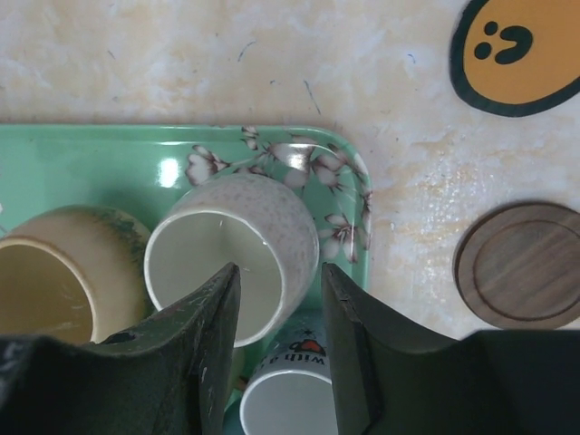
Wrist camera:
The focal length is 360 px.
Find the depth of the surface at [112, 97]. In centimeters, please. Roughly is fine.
About 27 centimeters.

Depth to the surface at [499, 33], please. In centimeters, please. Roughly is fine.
About 20 centimeters.

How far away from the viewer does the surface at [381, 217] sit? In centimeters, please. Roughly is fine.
About 25 centimeters.

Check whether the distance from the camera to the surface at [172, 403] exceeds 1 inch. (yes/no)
Yes.

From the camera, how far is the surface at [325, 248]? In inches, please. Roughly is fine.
About 10 inches.

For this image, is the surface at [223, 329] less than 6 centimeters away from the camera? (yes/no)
No.

